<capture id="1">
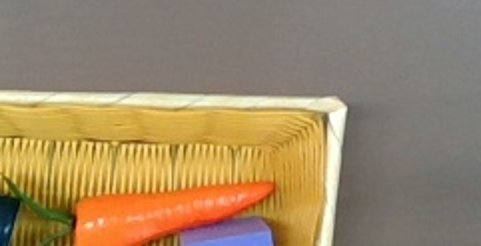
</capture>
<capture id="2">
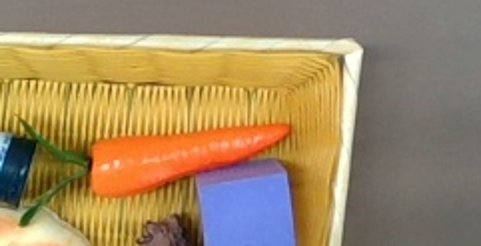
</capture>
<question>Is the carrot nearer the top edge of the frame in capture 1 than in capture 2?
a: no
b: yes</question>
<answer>a</answer>
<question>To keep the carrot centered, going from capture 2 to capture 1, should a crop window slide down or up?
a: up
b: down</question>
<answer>b</answer>
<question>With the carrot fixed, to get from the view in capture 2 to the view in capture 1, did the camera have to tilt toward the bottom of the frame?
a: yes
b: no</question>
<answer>b</answer>
